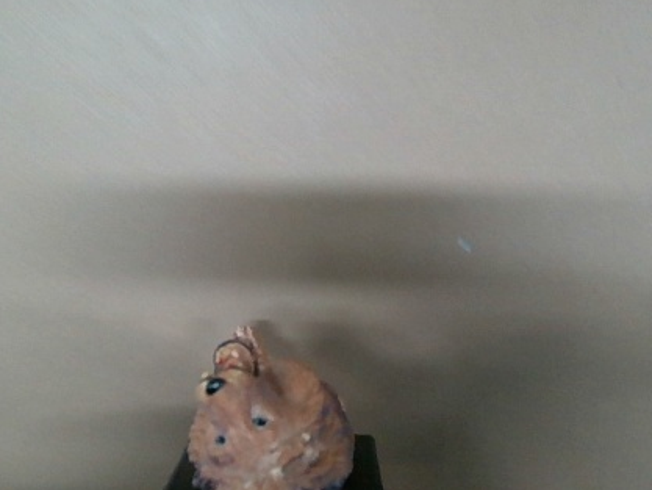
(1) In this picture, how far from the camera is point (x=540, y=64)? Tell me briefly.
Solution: The camera is separated from point (x=540, y=64) by 0.185 m.
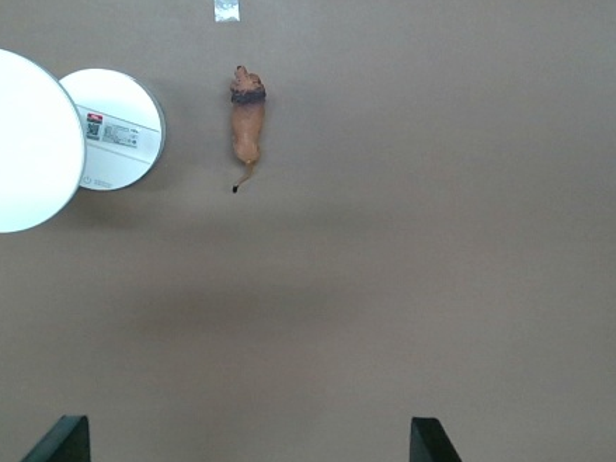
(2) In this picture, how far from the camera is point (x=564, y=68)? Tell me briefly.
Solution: The camera is separated from point (x=564, y=68) by 0.605 m.
